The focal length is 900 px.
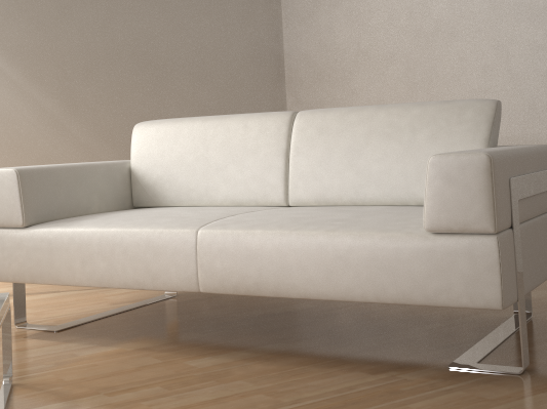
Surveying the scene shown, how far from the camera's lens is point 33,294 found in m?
4.01

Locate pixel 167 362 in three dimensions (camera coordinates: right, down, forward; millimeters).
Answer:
(-311, 455, 2692)

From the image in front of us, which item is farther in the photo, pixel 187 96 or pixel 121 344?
pixel 187 96

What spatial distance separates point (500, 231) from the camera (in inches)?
91.5

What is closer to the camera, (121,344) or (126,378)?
(126,378)

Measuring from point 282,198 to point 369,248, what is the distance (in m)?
0.83

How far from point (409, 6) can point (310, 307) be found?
206cm

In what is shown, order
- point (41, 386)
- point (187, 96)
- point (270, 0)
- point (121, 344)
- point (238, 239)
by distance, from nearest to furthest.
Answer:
point (41, 386), point (238, 239), point (121, 344), point (187, 96), point (270, 0)

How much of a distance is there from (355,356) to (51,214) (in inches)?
46.2

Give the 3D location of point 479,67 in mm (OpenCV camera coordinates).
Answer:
(1023, -686, 4498)

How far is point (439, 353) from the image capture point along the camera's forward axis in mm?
2706

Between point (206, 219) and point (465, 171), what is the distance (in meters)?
0.87

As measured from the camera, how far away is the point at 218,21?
17.7ft

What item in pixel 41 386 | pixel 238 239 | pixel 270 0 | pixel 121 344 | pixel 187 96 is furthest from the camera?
pixel 270 0

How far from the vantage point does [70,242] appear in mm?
2932

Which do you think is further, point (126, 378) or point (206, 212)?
point (206, 212)

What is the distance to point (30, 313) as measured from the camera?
3560 mm

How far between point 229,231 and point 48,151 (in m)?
2.40

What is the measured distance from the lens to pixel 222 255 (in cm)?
266

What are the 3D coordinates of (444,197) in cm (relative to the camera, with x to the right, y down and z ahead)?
(43, -2, 234)

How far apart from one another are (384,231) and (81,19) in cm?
297

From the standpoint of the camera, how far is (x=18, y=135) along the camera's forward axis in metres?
4.67

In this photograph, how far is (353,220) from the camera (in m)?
2.59
